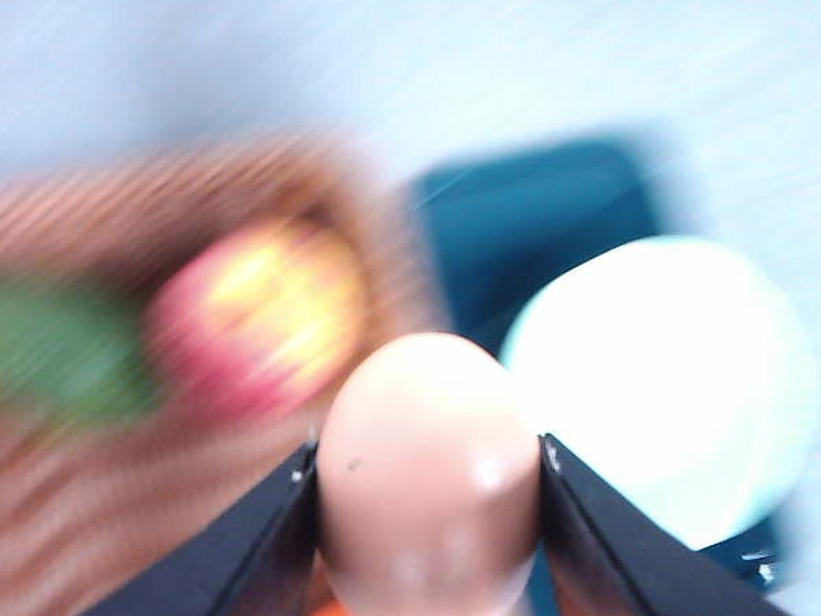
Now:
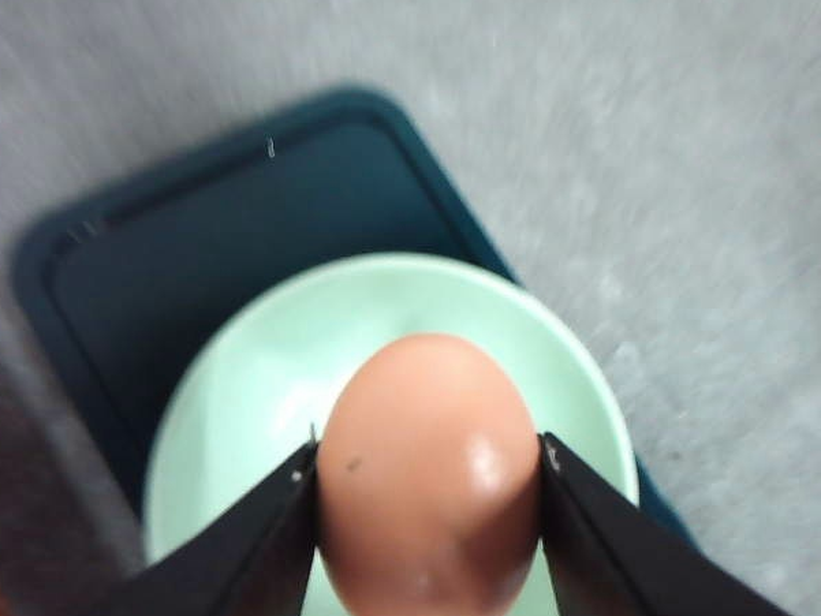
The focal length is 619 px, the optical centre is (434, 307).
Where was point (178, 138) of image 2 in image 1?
[503, 147]
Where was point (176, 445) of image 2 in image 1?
[528, 332]
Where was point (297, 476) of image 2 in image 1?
on the gripper
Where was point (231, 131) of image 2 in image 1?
[539, 152]
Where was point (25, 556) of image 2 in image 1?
hidden
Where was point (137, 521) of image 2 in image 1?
hidden
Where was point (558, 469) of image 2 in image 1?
on the gripper
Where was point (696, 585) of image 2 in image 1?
on the gripper
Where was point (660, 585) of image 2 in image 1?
on the gripper
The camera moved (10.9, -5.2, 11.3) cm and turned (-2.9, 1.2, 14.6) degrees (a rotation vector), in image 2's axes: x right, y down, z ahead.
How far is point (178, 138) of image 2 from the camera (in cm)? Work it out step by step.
Same point in image 1: (503, 147)
Lens distortion: small
Corrected for the turn = (503, 147) rotated by (2.9, -1.2, -14.6) degrees = (444, 103)
Shift in x = 444 − 178 = 266 px
Pixels from centre = 444 − 434 = 10 px
Depth = (focal length × move right − pixels from centre × move ahead) / shift = (619 × 10.9 − 10 × 11.3) / 266 = (6747.1 − 113) / 266 = 6634.1 / 266 = 24.9 cm
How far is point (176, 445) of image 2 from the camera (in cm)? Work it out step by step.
Same point in image 1: (528, 332)
Lens distortion: small
Corrected for the turn = (528, 332) rotated by (2.9, -1.2, -14.6) degrees = (514, 278)
Shift in x = 514 − 176 = 338 px
Pixels from centre = 514 − 434 = 80 px
Depth = (focal length × move right − pixels from centre × move ahead) / shift = (619 × 10.9 − 80 × 11.3) / 338 = (6747.1 − 904) / 338 = 5843.1 / 338 = 17.3 cm
